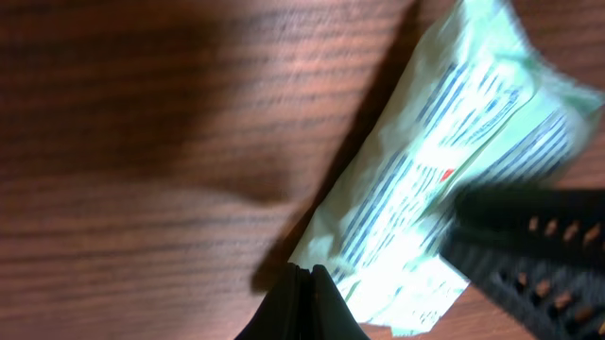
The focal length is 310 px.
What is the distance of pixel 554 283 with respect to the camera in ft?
0.258

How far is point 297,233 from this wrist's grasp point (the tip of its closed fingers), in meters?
0.026

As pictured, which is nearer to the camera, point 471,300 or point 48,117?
point 48,117

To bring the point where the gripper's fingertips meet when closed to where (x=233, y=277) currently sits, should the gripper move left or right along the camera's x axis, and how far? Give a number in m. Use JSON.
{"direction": "left", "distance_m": 0.027}

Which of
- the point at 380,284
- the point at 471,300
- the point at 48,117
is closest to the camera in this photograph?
the point at 48,117

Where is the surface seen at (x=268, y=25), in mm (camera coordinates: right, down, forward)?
(-10, -41, 87)

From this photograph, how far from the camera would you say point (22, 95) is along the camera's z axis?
0.259 ft

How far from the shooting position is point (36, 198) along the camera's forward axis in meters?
0.090

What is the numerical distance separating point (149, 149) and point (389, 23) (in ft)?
0.274

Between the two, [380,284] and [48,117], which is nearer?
[48,117]

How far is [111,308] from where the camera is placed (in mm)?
112

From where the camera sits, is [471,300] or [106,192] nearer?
[106,192]

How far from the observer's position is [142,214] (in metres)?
0.100

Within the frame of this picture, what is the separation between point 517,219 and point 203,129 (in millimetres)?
102

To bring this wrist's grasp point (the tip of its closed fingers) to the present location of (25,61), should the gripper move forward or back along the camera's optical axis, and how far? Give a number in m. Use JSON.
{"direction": "back", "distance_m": 0.019}

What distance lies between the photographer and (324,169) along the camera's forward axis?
0.111m

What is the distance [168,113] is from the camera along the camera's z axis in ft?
0.294

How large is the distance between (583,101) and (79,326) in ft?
0.597

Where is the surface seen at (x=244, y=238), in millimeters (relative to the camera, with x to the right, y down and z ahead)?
(-22, 25, 114)

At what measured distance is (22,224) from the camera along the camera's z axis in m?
0.092

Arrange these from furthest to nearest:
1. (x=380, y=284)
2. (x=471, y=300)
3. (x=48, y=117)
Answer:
(x=471, y=300) > (x=380, y=284) > (x=48, y=117)

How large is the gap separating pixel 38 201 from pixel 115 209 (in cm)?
2.0

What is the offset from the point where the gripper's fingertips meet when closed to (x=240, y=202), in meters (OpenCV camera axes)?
(-0.021, -0.023, 0.012)

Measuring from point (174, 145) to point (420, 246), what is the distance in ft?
0.286

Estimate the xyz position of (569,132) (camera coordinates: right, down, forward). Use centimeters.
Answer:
(7.9, -1.1, 9.1)

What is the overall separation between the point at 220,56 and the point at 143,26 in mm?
20

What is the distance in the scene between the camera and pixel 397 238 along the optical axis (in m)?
0.100
